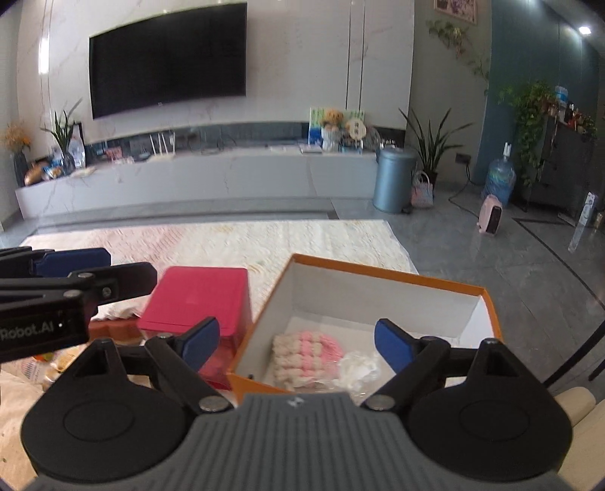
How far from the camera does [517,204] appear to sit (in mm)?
2047

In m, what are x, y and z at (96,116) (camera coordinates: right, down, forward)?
(-1.492, -1.018, 1.508)

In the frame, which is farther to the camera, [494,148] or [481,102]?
[494,148]

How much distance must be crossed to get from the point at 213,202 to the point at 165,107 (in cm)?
80.9

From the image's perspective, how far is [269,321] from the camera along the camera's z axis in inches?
13.26

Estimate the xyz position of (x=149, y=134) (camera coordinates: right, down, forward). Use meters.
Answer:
(-1.097, -0.883, 1.743)

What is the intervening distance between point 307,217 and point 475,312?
4.547ft

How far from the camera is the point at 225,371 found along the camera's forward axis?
0.31m

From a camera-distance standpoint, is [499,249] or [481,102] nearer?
[499,249]

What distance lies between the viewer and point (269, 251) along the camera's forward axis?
0.61 metres

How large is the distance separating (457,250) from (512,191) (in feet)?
4.66

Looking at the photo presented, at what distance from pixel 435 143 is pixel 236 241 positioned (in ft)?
5.72

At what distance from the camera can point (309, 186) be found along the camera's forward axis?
1842mm

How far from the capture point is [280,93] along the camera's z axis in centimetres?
169.9

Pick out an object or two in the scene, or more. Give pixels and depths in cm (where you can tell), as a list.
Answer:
- orange-rimmed white box (408, 278): 36.8 cm
- blue-grey bin (393, 179): 163.4 cm
- red flat box (197, 298): 31.3 cm
- lace tablecloth (227, 242)

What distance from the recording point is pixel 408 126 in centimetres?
186.7

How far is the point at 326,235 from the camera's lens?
2.214 ft

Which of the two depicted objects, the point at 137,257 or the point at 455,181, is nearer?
the point at 137,257
